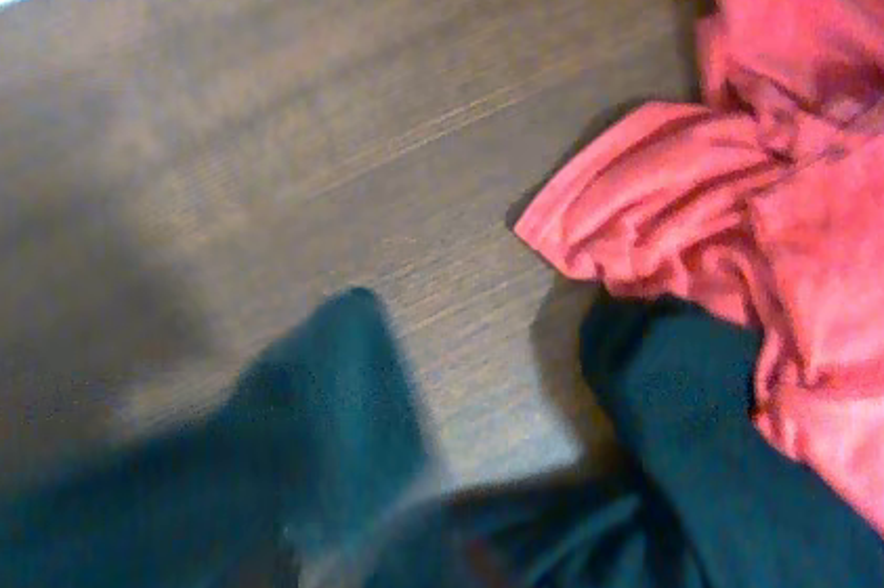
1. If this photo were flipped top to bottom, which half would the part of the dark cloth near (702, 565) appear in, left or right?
right
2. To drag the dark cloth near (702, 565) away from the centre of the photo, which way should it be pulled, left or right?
right
